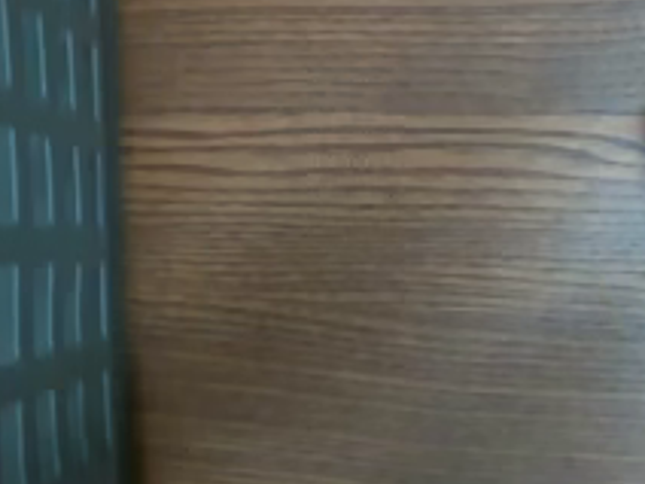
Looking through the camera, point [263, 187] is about 37 centimeters away.
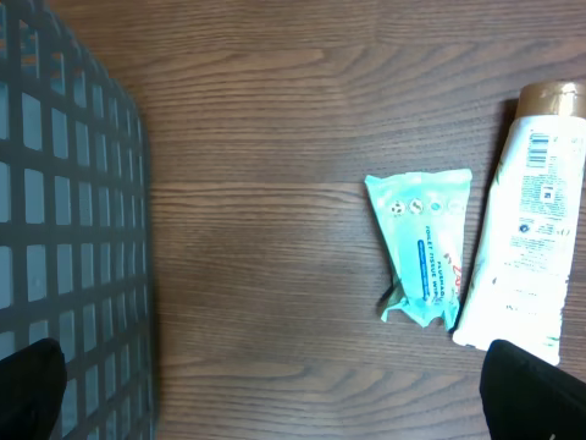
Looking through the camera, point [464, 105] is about 35 centimeters away.
